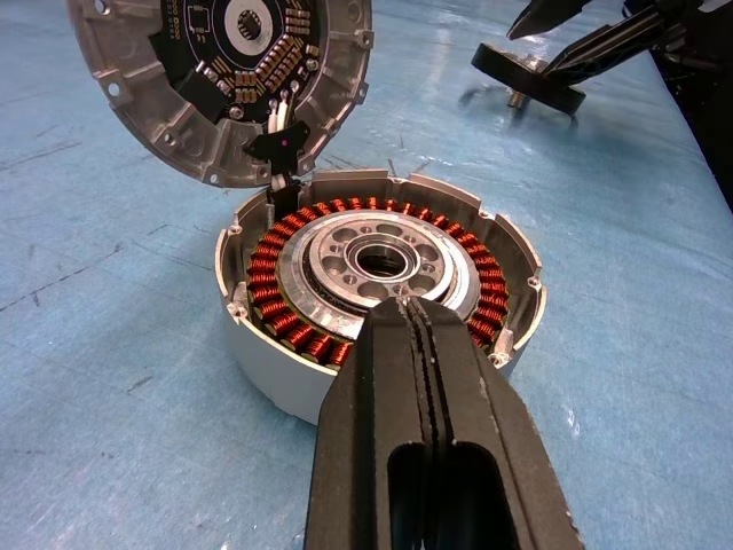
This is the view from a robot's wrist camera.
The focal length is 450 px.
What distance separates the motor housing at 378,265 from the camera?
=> 14.4 centimeters or so.
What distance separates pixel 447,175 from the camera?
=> 24.3 centimeters or so.
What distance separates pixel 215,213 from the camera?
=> 19.4 centimeters or so.
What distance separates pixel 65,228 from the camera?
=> 17.7 centimeters or so.
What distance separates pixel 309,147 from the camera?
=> 15.8 centimeters or so.
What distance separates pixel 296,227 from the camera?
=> 15.1 centimeters or so.
